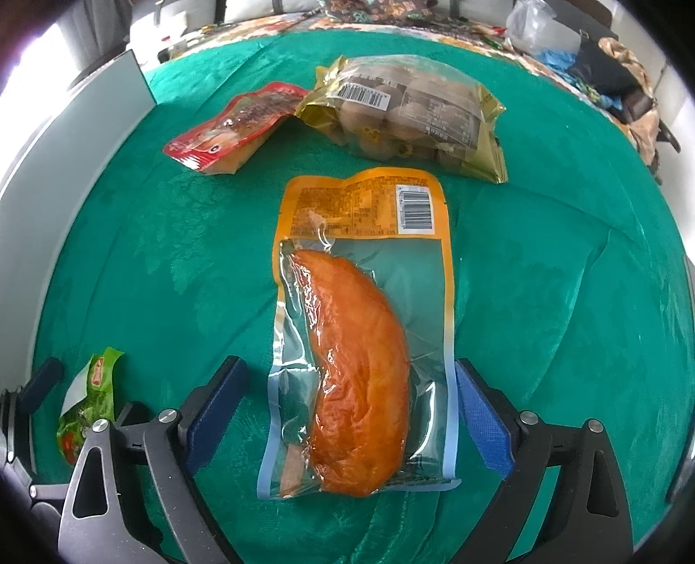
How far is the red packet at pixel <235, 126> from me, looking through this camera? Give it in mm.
The camera depth at the red packet at pixel <235, 126> is 133 millimetres.
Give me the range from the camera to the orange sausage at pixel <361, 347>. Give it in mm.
The distance from the camera to the orange sausage at pixel <361, 347> comes out to 96 millimetres.
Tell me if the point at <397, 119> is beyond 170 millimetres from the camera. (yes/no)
No.
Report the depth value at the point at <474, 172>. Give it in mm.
The distance from the camera to the point at <474, 172> is 139 millimetres.
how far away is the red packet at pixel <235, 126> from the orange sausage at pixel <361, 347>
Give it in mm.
The orange sausage at pixel <361, 347> and the red packet at pixel <235, 126> are 145 millimetres apart.
